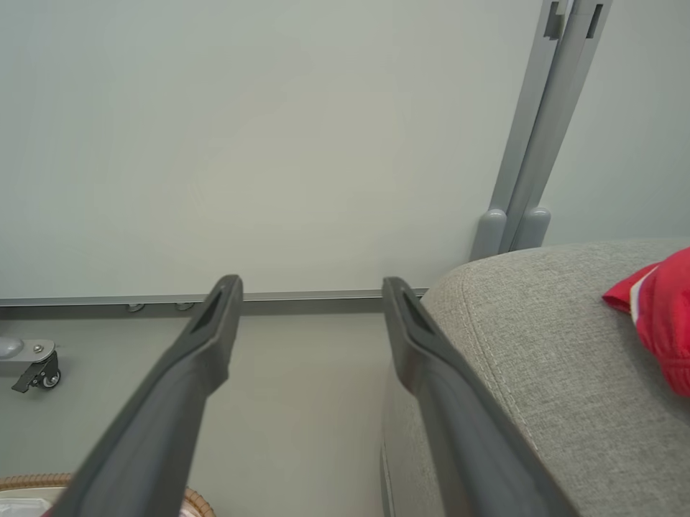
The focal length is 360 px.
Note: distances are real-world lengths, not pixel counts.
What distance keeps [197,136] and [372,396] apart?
46.7 cm

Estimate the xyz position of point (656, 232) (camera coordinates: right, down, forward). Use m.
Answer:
(0.502, -0.043, 0.617)

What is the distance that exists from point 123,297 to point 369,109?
54.7 centimetres

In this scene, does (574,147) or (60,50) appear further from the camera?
(574,147)

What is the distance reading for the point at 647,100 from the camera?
48.5cm

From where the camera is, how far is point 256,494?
1.447 ft

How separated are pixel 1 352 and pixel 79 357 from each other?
121mm

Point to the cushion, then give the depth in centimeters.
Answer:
(530,360), 22.1 centimeters

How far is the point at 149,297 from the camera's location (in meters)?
0.624

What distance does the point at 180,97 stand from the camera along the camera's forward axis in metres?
0.425

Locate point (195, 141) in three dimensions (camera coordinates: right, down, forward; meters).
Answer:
(-0.205, -0.161, 0.461)

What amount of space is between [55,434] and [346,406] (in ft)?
1.486

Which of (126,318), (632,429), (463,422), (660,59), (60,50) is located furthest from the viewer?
(126,318)

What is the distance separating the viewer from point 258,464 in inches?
18.53

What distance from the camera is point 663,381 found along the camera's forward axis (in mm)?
190

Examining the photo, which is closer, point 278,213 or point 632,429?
point 632,429

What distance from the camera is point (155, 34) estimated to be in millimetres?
381

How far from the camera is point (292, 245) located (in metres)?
0.578

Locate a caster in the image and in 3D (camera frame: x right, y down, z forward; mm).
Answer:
[34, 373], at (-503, 190, 505)
